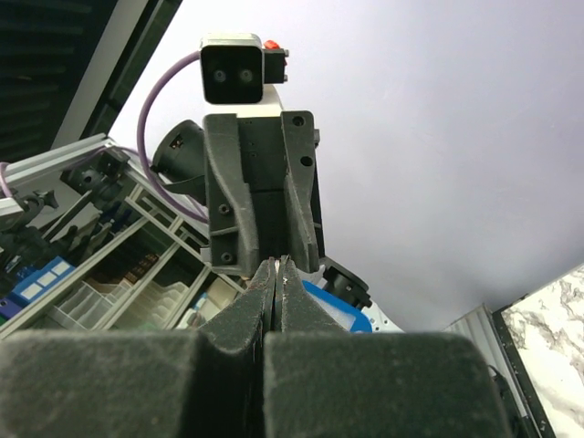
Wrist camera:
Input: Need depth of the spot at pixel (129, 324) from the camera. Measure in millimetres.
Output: 2186
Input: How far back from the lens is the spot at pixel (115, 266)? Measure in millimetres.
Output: 2398
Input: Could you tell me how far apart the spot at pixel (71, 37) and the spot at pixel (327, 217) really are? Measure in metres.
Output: 2.461
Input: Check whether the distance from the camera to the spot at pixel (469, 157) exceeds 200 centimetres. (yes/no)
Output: no
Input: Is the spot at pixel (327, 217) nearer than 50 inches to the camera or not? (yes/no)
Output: yes
